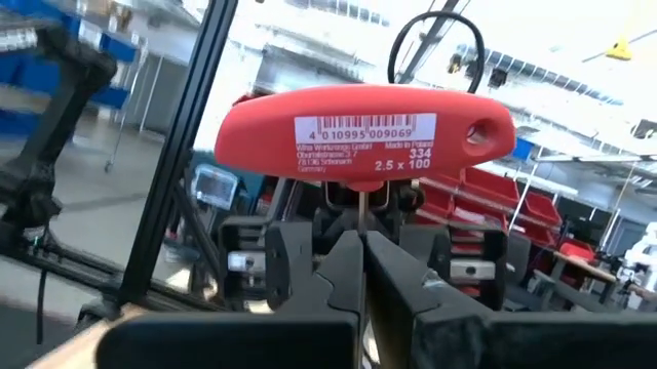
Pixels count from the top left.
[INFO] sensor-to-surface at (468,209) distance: 3.49 m
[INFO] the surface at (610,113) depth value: 4.04 m
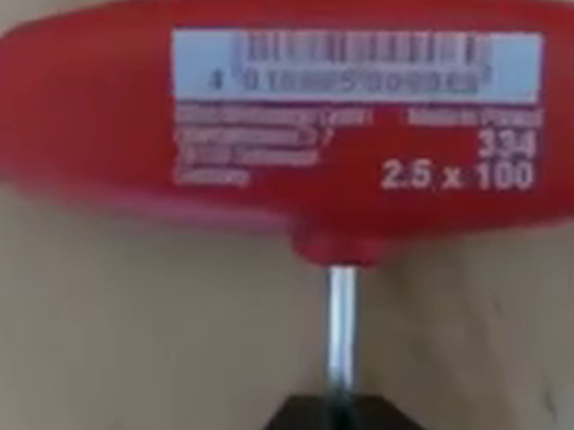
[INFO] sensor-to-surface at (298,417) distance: 0.10 m
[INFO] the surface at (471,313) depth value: 0.10 m
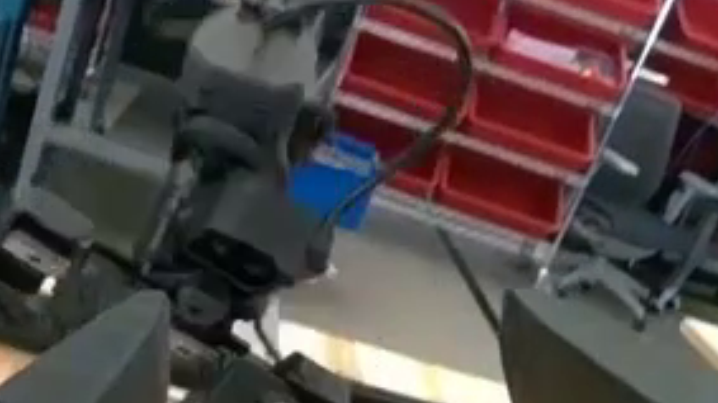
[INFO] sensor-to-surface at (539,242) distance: 3.96 m
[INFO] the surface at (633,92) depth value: 3.88 m
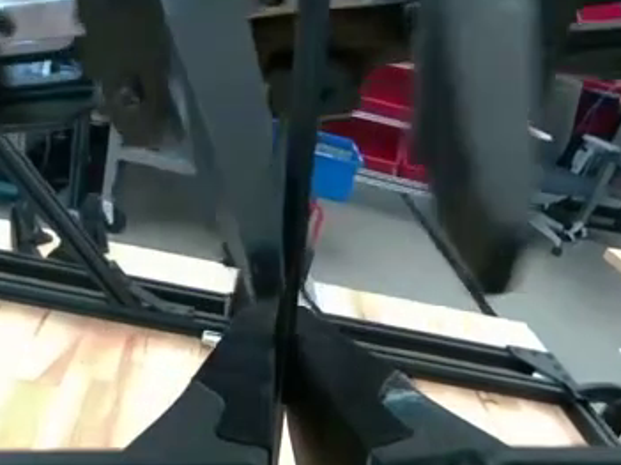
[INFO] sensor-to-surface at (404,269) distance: 3.03 m
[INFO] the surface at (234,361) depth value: 0.08 m
